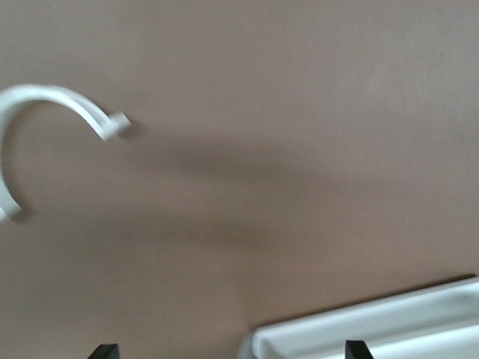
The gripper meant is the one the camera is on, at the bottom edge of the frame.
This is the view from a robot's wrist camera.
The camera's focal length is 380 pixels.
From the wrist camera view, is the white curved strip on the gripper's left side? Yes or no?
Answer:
Yes.
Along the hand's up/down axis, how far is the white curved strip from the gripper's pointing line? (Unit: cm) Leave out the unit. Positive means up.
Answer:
14.5
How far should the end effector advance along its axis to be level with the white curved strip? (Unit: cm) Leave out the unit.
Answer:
23.5
